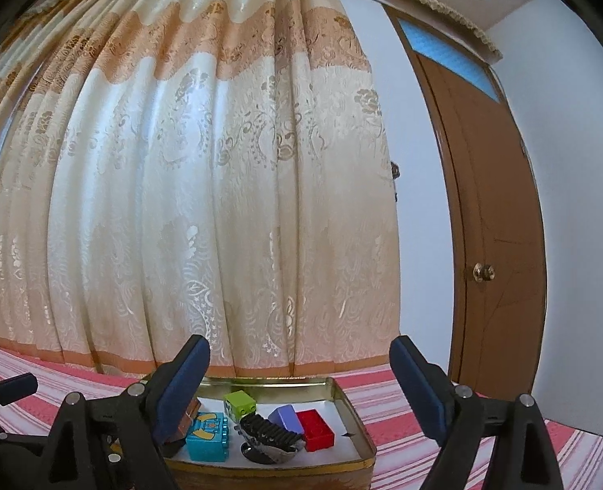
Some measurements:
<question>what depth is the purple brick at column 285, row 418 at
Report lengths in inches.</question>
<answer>roughly 8.6 in</answer>
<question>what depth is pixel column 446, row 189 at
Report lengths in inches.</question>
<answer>roughly 26.8 in</answer>
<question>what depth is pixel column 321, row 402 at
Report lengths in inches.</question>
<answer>roughly 12.7 in</answer>
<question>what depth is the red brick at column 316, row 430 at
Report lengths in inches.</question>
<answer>roughly 8.8 in</answer>
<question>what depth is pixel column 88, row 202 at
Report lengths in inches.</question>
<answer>roughly 15.4 in</answer>
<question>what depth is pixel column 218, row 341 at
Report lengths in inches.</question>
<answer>roughly 16.1 in</answer>
